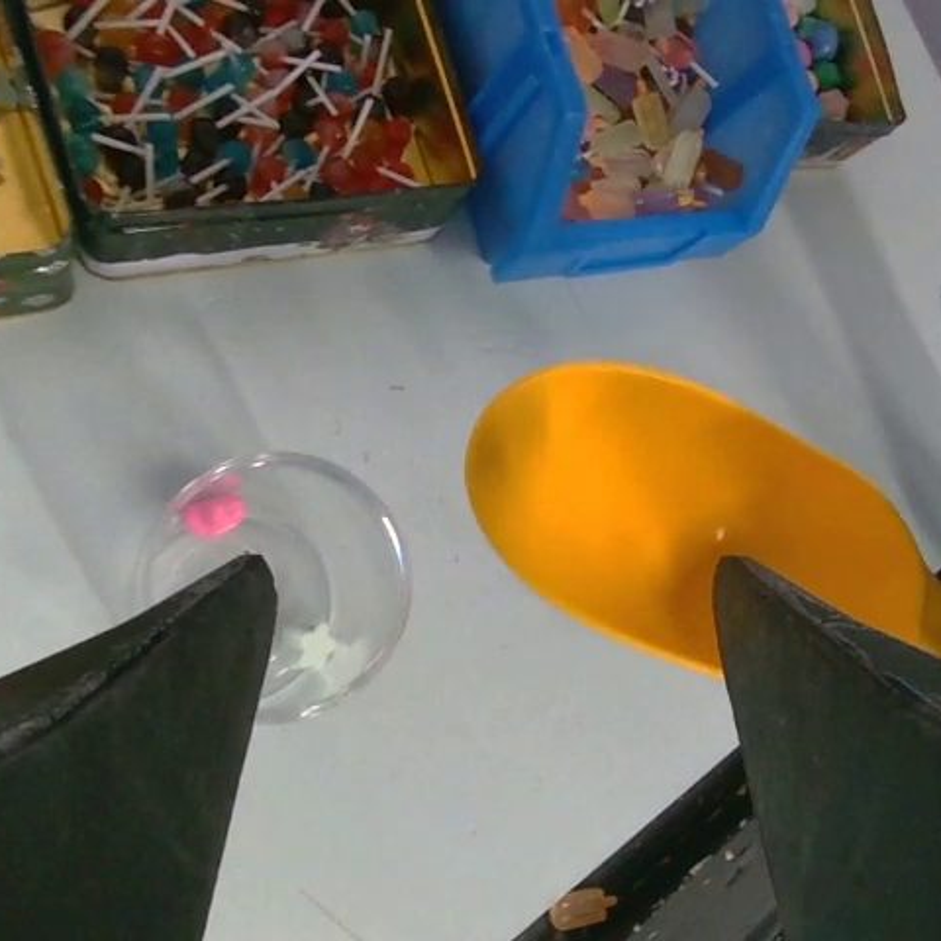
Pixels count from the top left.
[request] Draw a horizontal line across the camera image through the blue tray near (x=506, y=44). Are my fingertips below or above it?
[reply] below
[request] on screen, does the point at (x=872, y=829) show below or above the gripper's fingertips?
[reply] below
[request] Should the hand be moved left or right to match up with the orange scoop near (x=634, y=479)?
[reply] right
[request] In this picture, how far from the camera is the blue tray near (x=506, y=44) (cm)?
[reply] 36.4
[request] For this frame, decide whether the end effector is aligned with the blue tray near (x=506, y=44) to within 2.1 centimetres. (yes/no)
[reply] no
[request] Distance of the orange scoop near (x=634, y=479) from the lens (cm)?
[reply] 18.5
